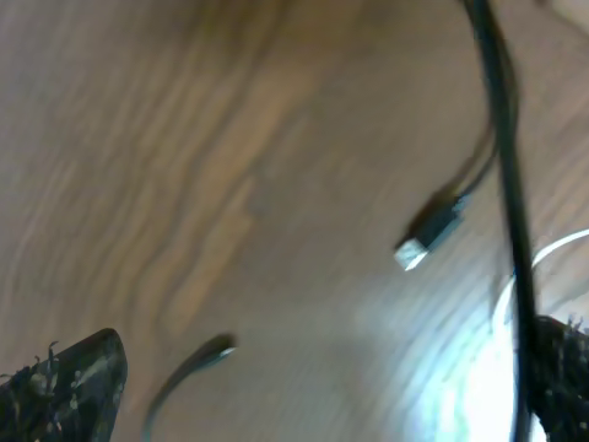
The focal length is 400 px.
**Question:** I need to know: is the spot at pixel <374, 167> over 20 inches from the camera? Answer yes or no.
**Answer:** no

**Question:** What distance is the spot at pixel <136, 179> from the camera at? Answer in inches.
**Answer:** 9.8 inches

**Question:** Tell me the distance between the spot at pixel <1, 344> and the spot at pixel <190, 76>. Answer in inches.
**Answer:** 9.2 inches

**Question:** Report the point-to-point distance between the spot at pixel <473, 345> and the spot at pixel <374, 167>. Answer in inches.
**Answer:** 4.6 inches

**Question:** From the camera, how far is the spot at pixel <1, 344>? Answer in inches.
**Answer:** 11.5 inches

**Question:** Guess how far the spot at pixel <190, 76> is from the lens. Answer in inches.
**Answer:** 9.1 inches

